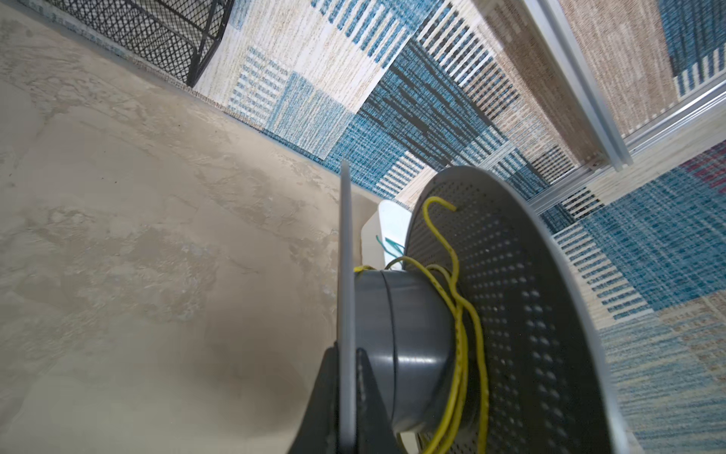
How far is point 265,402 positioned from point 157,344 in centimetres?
10.0

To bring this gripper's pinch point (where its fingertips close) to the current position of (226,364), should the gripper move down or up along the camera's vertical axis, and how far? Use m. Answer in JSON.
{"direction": "down", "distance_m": 0.068}

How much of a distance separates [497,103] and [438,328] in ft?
1.698

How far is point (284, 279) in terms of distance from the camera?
0.307 metres

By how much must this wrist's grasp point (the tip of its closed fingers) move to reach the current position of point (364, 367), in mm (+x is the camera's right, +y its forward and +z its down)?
(6, -11, -6)

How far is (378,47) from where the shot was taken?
0.404 meters

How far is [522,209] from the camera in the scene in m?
0.094

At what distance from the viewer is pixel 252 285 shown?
0.277 meters

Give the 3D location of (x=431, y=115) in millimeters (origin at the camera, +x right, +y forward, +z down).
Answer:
(163, 499, -190)

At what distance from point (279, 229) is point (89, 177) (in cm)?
18.9

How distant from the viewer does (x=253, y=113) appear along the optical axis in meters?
0.447

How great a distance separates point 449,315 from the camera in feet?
0.427

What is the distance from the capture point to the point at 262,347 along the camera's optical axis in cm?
24.9

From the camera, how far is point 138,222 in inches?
9.51

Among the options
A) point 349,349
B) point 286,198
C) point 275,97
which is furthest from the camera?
point 275,97

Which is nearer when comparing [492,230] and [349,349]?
[349,349]

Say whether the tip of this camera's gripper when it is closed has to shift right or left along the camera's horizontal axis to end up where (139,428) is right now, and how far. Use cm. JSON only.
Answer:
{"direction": "left", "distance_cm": 14.1}

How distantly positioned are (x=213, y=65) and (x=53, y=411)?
0.406 m

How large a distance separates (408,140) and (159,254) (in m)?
0.460

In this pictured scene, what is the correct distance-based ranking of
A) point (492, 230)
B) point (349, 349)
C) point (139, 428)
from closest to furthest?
point (349, 349)
point (492, 230)
point (139, 428)

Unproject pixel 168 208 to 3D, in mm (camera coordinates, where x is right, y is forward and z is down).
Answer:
(-189, 267, -11)

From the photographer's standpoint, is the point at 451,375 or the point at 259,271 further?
the point at 259,271

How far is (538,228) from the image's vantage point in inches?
3.45

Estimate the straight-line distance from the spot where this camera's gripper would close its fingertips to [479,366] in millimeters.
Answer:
62

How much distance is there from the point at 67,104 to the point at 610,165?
0.954 meters

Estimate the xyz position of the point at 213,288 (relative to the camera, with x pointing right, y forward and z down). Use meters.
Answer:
(-0.132, 0.251, 0.064)

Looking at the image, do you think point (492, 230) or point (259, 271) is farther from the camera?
point (259, 271)
